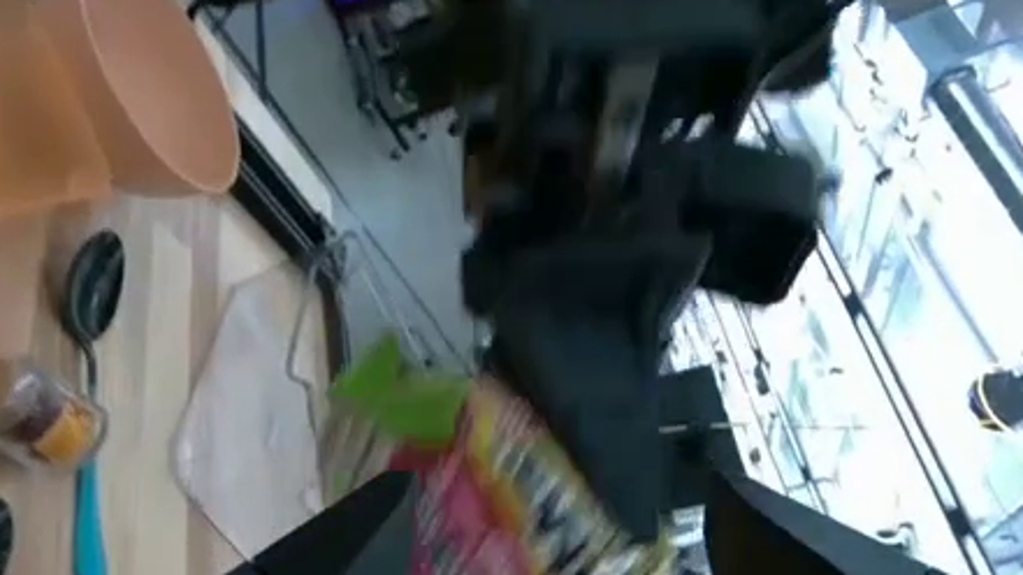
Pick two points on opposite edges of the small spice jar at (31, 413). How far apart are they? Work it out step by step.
True span ≈ 3.8 cm
Endpoints: (6, 453), (54, 379)
Span in pixels = √((54 − 6)² + (453 − 379)²) = 88 px
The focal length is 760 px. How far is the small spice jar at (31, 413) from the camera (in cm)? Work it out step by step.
Distance from the camera = focal length × true span / span in pixels = 760 × 3.8 / 88 = 32.8 cm
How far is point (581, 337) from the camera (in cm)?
20.7
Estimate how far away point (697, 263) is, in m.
0.20
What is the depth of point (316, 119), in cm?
385.8
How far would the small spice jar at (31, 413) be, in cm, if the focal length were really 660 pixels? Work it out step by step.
Distance from the camera = focal length × true span / span in pixels = 660 × 3.8 / 88 = 28.5 cm
